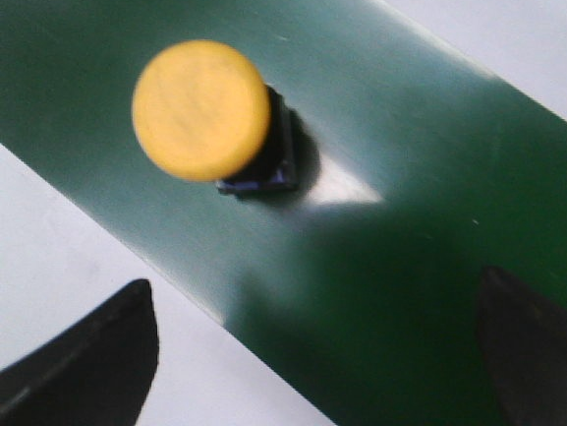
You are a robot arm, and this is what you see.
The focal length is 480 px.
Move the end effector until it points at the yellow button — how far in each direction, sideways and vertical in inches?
left by 1.3, then up by 1.7

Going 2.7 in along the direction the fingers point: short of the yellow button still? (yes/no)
no

